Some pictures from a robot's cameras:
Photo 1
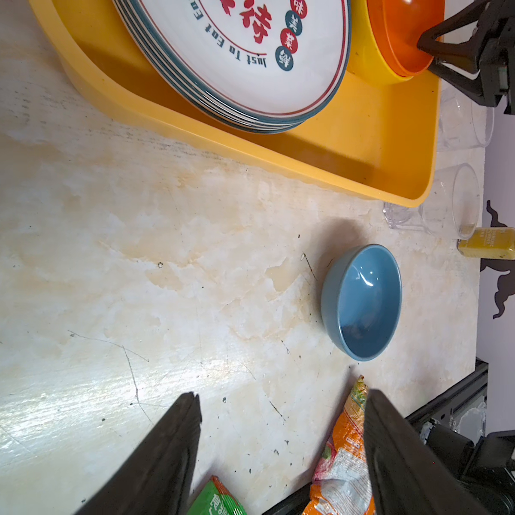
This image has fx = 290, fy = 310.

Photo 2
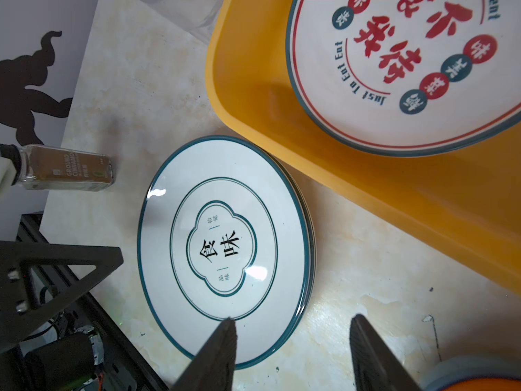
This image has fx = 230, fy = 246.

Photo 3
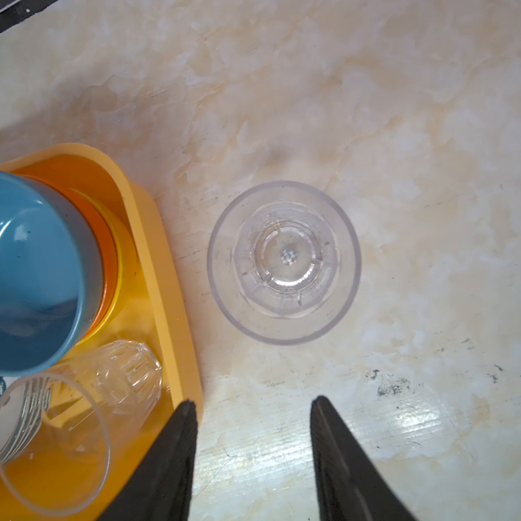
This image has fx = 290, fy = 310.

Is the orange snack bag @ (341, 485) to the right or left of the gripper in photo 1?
right
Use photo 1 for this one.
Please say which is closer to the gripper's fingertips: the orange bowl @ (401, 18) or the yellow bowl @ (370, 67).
yellow bowl
